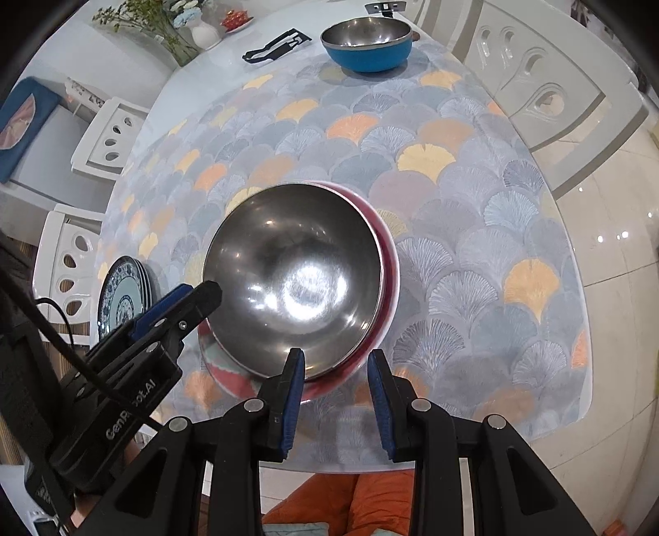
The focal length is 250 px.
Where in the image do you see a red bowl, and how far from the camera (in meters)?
(387, 280), 0.128 meters

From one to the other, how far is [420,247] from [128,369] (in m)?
0.205

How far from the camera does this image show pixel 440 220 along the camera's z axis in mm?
189

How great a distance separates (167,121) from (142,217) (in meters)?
0.313

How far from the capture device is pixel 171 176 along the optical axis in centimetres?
32.1

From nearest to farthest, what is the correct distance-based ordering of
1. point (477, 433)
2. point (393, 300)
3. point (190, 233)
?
point (477, 433) < point (393, 300) < point (190, 233)

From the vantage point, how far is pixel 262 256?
152mm

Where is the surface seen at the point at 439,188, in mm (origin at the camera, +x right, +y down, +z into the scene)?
(95, -90, 193)

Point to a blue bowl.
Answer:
[367,54]

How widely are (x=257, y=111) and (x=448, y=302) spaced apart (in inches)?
13.77

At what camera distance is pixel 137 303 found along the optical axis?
273 mm

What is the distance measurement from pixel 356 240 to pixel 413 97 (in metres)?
0.223

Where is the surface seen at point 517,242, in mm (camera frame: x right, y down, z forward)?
(153, -40, 164)

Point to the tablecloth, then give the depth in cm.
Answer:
(474, 248), 17.7 cm

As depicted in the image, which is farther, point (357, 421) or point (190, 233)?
point (190, 233)

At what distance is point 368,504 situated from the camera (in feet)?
0.908

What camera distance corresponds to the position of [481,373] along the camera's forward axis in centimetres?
16.0

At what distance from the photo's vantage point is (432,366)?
17.3cm

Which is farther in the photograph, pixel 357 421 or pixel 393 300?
pixel 357 421

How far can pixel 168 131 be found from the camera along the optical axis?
37.0 centimetres
